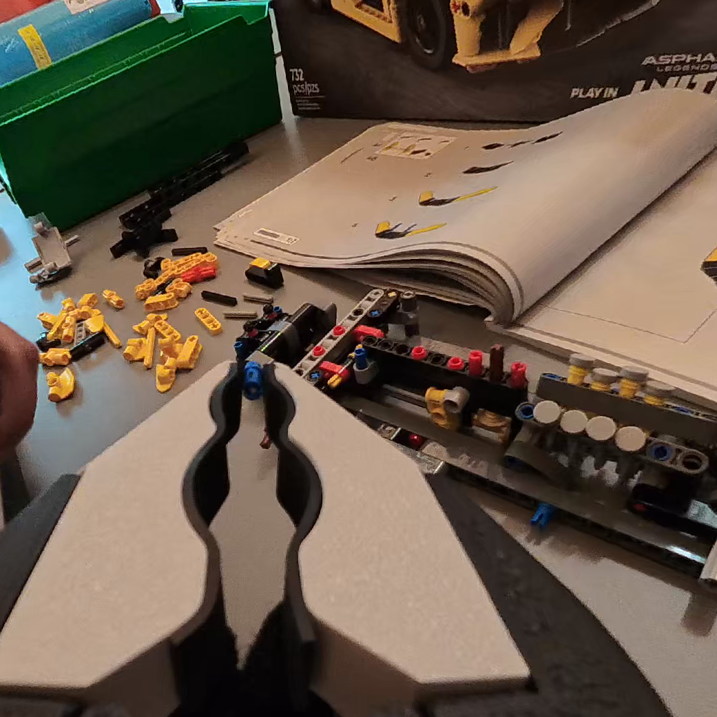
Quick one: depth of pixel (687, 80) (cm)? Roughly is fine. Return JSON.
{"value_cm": 40}
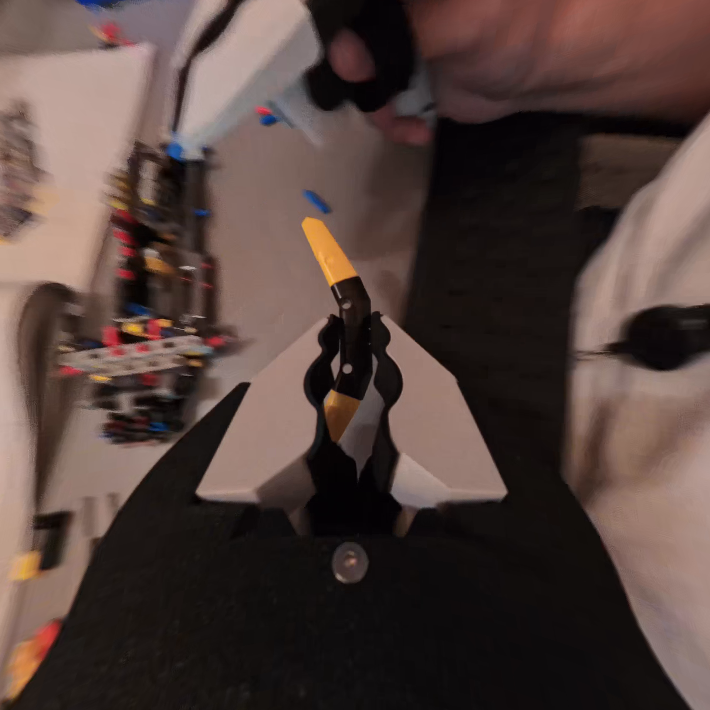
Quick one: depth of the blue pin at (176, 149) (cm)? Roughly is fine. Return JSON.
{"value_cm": 12}
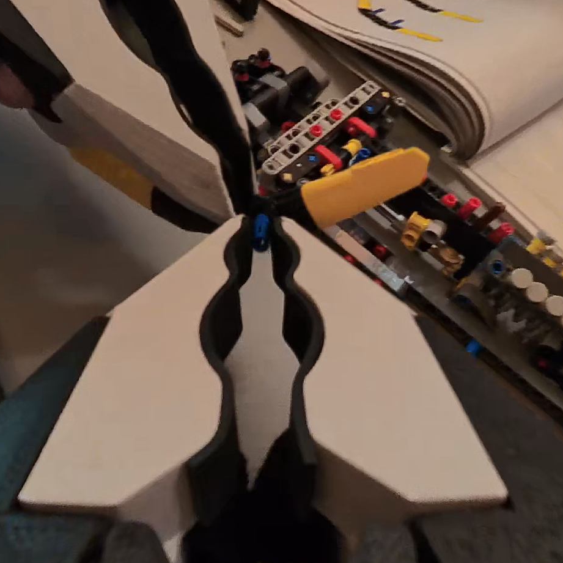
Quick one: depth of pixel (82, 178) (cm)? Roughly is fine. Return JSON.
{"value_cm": 21}
